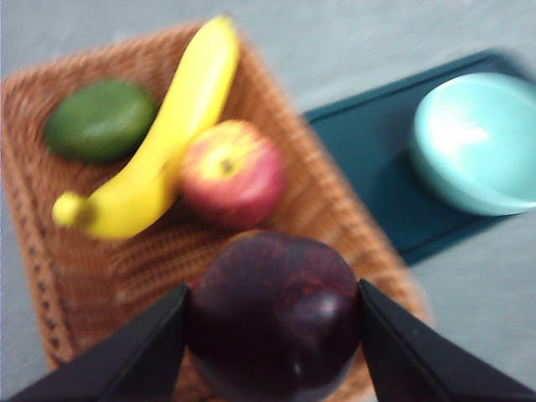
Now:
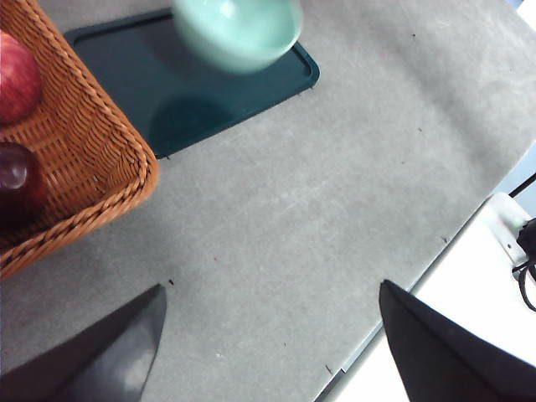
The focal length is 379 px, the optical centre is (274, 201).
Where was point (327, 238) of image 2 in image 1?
out of view
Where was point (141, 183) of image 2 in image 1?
hidden
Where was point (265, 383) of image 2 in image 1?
out of view
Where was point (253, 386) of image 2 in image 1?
out of view
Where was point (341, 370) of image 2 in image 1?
out of view
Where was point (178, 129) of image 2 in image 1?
[418, 236]
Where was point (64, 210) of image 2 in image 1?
hidden
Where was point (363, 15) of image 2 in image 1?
out of view
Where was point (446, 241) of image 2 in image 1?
out of view
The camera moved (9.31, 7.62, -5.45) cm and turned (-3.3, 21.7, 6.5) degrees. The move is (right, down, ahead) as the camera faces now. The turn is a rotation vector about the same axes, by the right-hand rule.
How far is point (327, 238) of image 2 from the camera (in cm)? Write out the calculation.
Match in image 1: out of view, so can't triangulate
Depth ~ 40.1 cm
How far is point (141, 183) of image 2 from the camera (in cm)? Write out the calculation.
Match in image 1: hidden, so can't triangulate
Depth ~ 28.7 cm
